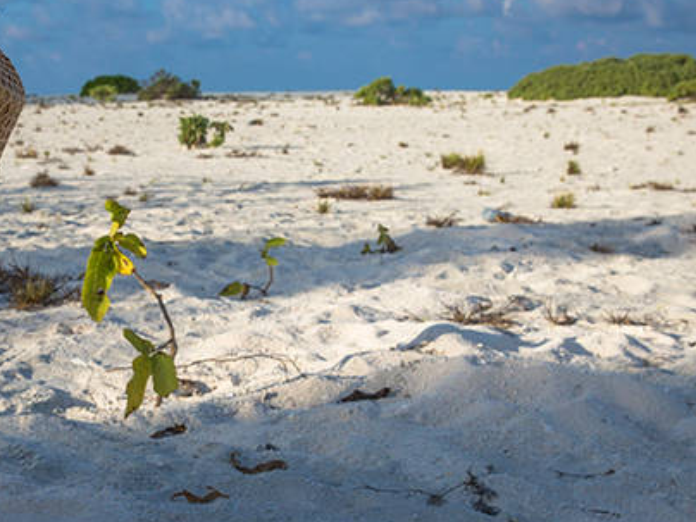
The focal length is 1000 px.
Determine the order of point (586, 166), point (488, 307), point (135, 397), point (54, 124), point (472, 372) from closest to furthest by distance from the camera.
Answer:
point (135, 397), point (472, 372), point (488, 307), point (586, 166), point (54, 124)

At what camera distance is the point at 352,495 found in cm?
291

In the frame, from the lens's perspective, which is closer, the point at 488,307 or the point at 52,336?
the point at 52,336

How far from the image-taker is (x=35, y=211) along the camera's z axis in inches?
284

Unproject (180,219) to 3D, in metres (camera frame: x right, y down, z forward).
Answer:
(-1.22, -0.30, 7.19)

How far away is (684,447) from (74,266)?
11.0ft

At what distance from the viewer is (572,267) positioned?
240 inches

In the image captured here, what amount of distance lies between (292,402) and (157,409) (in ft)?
1.58

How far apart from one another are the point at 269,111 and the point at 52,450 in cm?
1971

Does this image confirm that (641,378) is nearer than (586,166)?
Yes

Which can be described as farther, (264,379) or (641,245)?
(641,245)

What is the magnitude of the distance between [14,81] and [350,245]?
4715 mm

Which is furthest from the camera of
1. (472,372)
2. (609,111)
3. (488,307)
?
(609,111)

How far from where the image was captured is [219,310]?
4.74 metres

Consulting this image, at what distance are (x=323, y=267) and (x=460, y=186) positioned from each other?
386 centimetres

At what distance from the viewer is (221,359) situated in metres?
3.98

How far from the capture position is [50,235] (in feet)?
20.8

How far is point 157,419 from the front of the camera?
11.2 ft

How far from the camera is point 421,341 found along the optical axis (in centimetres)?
421

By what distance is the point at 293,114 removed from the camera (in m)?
21.3

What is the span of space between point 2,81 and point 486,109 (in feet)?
73.3

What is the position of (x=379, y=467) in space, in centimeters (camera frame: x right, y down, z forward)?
(10, 64, 310)

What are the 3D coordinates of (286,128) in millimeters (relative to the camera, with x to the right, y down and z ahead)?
(-1054, -2223, 17041)
